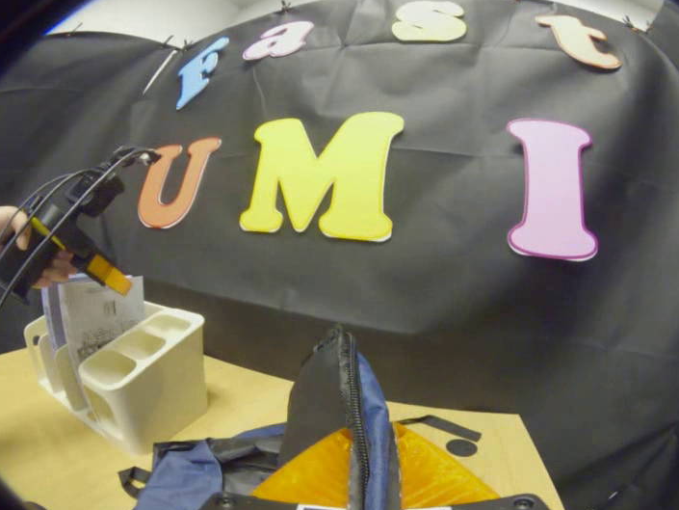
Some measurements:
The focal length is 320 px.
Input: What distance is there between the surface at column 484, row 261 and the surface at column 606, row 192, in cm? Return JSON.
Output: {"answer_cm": 28.9}
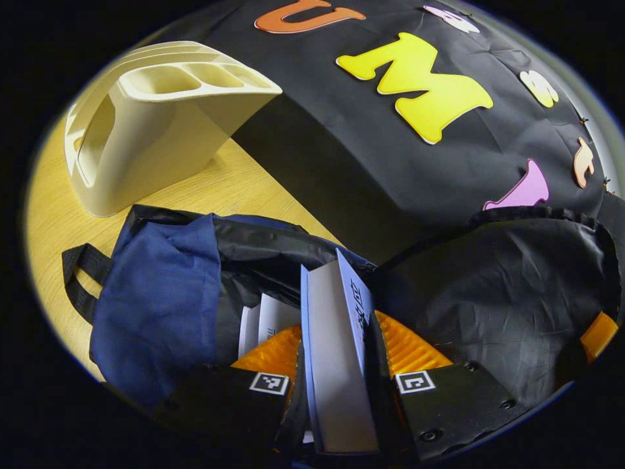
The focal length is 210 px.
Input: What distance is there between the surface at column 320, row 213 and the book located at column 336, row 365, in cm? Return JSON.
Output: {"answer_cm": 44.4}
